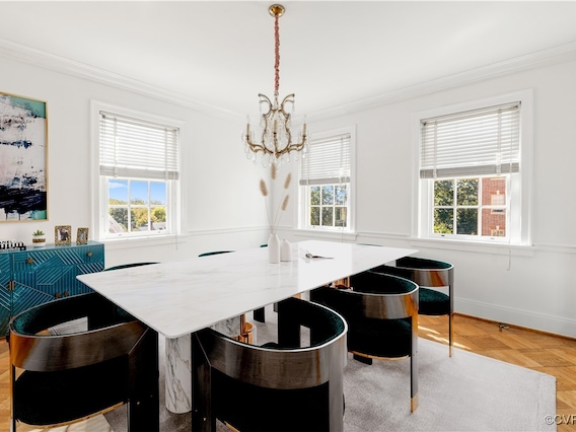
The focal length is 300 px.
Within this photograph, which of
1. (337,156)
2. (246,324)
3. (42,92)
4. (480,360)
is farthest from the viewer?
(337,156)

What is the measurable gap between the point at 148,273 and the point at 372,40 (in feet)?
8.98

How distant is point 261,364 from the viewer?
1070 millimetres

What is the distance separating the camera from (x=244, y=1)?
2.22 metres

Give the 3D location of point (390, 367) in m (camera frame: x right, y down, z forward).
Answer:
(0.79, 1.17, 2.35)

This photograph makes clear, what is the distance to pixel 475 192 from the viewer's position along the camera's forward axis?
3589 millimetres

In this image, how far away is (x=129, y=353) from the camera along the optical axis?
1251mm

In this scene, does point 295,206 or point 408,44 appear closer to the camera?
point 408,44

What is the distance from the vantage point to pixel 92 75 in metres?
3.31

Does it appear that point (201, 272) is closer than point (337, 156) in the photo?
Yes

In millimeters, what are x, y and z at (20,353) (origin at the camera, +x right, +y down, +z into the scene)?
(-1041, 535, 1153)

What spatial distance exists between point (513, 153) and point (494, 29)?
4.29ft

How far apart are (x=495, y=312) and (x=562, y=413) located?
163 cm

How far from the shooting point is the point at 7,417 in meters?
1.74

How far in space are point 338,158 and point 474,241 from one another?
222 centimetres

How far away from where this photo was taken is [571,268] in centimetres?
297

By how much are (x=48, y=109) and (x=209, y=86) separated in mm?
1742

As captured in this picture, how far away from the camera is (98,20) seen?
96.0 inches

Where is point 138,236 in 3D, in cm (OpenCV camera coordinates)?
(-194, 27, 386)

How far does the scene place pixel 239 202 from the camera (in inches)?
204

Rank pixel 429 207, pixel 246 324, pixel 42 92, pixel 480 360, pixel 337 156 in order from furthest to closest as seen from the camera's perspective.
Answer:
1. pixel 337 156
2. pixel 429 207
3. pixel 42 92
4. pixel 480 360
5. pixel 246 324

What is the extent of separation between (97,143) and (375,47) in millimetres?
3189
